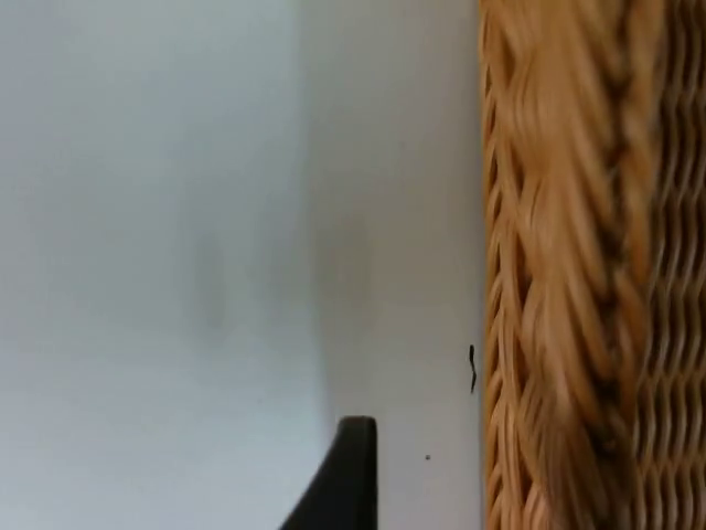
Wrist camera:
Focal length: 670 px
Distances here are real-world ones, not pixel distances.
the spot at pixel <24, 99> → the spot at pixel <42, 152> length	10 millimetres
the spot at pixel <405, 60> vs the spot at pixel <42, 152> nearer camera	The spot at pixel <42, 152>
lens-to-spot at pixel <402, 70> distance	163 millimetres
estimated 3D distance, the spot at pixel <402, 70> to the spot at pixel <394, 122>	12 millimetres
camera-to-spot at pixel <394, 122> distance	164 millimetres
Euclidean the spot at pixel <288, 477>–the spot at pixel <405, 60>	106 millimetres
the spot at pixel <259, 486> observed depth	166 millimetres
